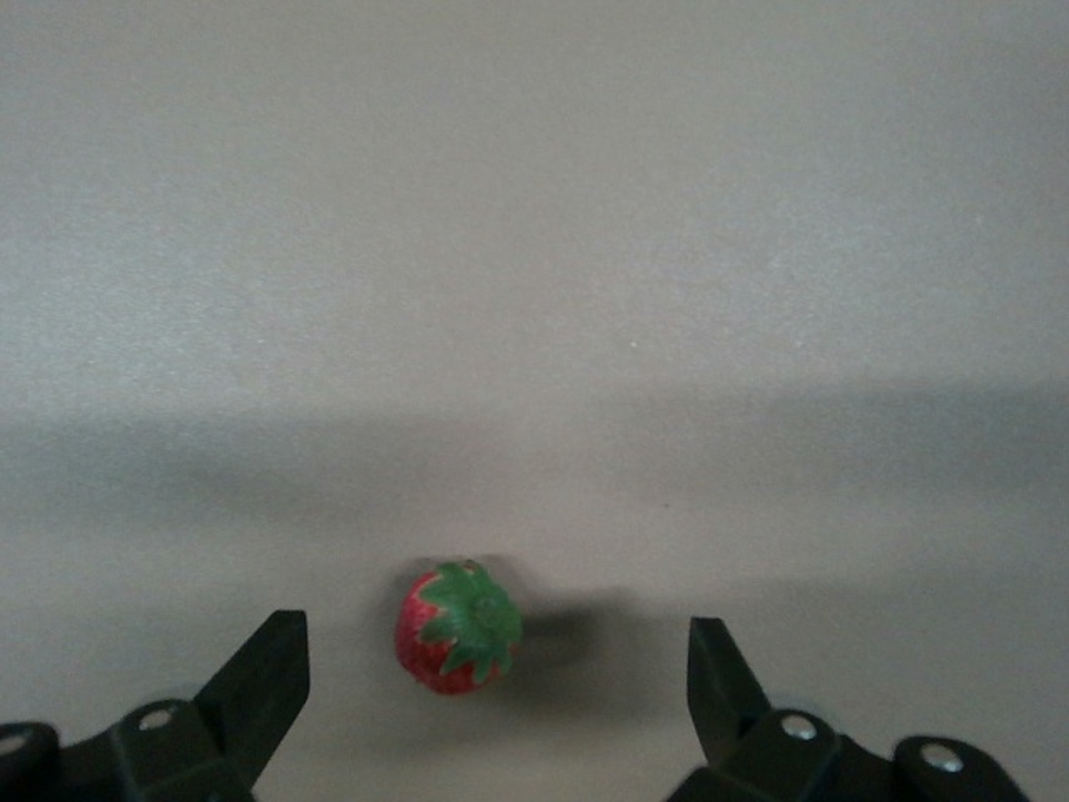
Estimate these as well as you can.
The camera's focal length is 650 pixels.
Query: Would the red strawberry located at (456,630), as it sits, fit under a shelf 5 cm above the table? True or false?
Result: True.
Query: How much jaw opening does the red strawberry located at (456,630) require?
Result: 2.8 cm.
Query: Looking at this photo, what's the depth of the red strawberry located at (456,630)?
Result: 15.1 cm.
